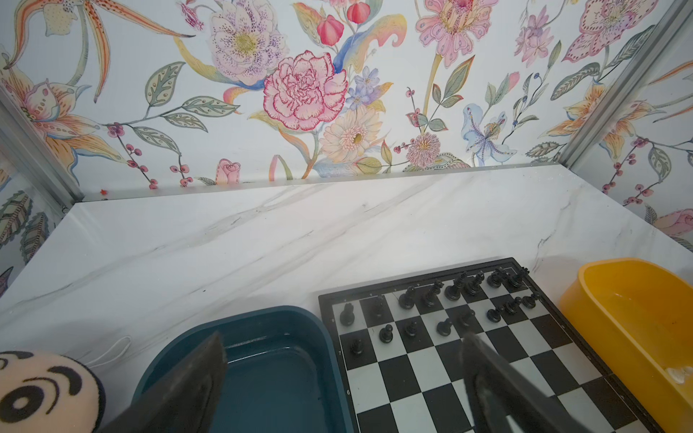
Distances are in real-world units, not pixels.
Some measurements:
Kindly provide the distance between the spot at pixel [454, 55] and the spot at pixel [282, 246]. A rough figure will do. 48 cm
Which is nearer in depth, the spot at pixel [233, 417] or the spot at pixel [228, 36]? The spot at pixel [233, 417]
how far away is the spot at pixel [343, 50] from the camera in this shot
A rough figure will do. 43 cm
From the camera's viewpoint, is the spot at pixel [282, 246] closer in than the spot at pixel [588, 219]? Yes
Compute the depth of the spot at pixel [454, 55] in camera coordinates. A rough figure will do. 48 cm
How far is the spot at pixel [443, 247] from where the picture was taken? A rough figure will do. 42 cm
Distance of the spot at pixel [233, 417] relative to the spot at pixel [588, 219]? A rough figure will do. 70 cm
